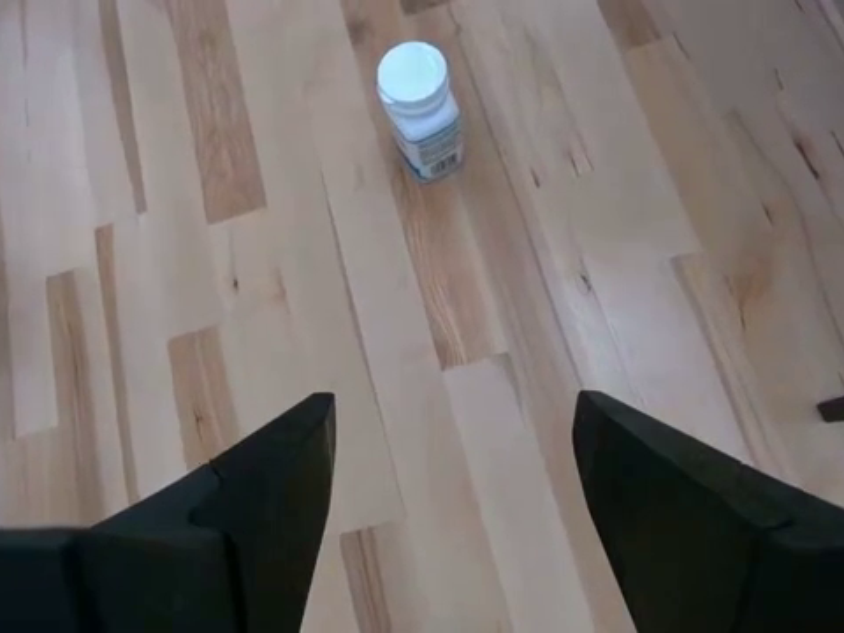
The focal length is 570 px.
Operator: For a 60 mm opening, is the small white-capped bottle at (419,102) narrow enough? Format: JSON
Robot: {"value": true}
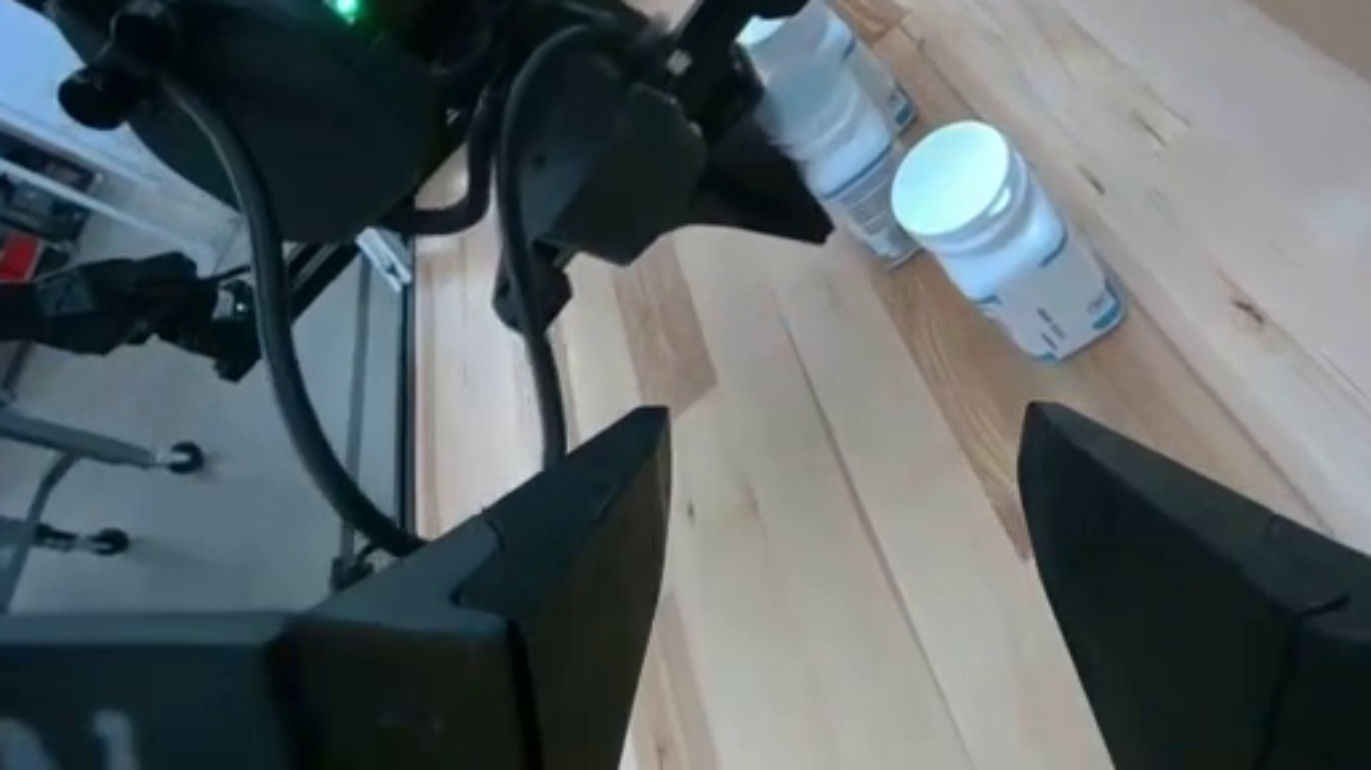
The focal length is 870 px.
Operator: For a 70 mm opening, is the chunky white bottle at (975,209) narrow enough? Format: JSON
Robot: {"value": true}
